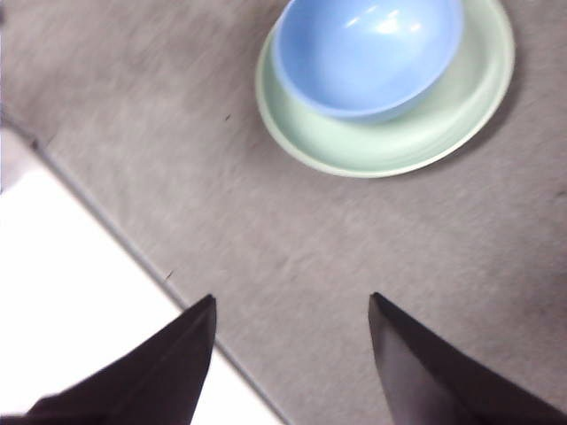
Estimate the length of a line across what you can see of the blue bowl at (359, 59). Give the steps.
True size ≈ 13.0 cm
Edges: (273, 60), (451, 60)
Apparent size = 451 − 273 = 178 px
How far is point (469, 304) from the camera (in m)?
0.277
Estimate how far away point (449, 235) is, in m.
0.292
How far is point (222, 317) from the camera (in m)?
0.326
